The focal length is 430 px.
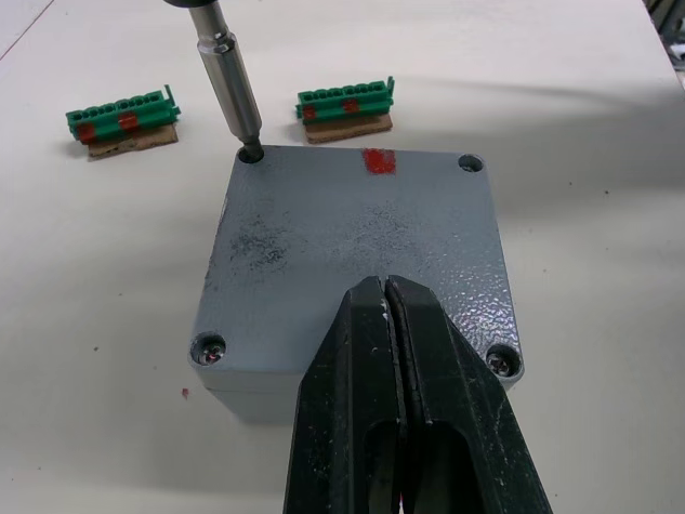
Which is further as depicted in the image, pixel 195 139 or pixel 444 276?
pixel 195 139

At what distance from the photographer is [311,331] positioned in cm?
8.6

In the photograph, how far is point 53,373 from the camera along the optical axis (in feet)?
0.424

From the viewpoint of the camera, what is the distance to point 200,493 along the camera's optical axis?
111mm

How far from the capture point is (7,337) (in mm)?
136

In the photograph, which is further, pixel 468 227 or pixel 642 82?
pixel 642 82

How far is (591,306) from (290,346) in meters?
0.113

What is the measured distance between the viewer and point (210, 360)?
8.7 centimetres

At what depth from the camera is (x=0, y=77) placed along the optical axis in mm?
214

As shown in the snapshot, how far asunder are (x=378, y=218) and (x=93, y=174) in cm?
14.1

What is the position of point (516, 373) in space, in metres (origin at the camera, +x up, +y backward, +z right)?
(-0.025, -0.089, 0.037)

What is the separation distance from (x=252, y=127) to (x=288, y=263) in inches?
1.54

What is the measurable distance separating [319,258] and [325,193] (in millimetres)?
20

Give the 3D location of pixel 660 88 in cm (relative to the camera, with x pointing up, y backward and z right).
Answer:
(8.9, -21.9, 16.8)

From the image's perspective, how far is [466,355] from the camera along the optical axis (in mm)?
68

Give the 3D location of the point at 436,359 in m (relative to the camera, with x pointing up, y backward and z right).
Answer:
(-0.016, -0.064, 0.014)

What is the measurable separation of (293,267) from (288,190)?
2.4cm

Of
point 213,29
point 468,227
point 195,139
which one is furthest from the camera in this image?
point 195,139

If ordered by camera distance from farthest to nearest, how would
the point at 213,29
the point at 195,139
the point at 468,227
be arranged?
1. the point at 195,139
2. the point at 468,227
3. the point at 213,29

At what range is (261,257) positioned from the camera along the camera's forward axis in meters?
0.100

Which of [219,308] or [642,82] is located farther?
[642,82]

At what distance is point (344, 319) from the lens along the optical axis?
0.080 m
